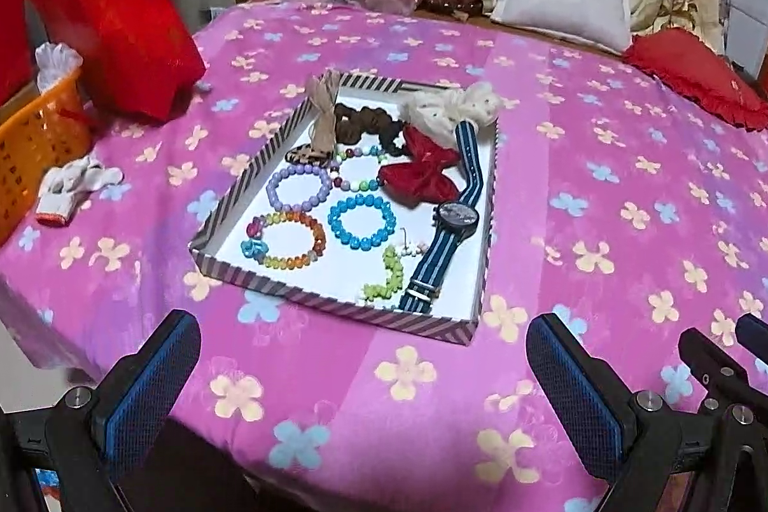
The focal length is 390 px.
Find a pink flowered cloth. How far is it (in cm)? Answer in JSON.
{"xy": [642, 221], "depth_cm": 35.3}
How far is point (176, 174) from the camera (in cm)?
41.7
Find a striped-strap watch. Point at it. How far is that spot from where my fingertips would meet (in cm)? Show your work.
Where the fingertips would meet: at (362, 312), depth ≈ 13.1 cm
Striped-strap watch: at (455, 217), depth ≈ 33.8 cm
Ahead = object depth − fingertip depth = 33.8 − 13.1 = 20.7 cm
Right of the fingertips ≈ 8.1 cm
Down from the fingertips ≈ -2.8 cm
Total distance = √(ahead² + right² + down²) = √(20.7² + 8.1² + (-2.8)²) = 22.4 cm
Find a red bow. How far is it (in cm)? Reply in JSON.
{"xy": [419, 180], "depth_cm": 36.1}
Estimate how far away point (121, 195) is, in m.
0.394
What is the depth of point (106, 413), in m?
0.061
